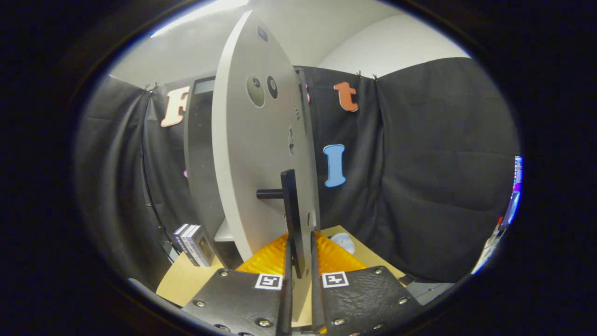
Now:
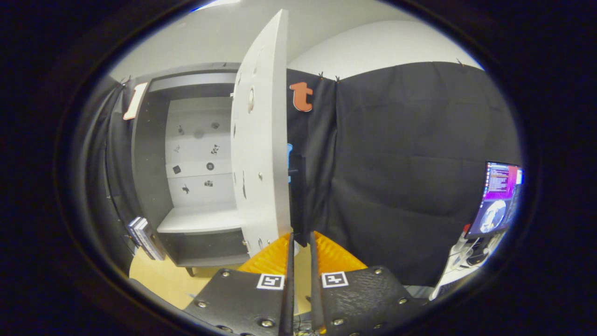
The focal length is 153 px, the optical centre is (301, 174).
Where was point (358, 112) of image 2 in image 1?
[402, 109]
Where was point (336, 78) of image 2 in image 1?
[374, 76]
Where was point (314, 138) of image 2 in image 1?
[363, 137]
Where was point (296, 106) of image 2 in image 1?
[343, 106]
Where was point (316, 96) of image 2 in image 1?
[360, 96]
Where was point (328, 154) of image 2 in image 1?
[377, 153]
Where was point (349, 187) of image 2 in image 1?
[399, 185]
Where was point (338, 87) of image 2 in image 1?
[378, 85]
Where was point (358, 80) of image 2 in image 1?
[396, 78]
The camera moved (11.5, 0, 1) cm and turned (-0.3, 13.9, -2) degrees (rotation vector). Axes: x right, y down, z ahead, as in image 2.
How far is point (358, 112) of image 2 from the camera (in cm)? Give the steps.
In image 1: (402, 109)
Lens distortion: too large to triangulate
Depth by eye ≈ 99.2 cm
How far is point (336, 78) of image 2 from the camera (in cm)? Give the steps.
In image 1: (374, 76)
Lens distortion: too large to triangulate
Depth by eye ≈ 113.1 cm
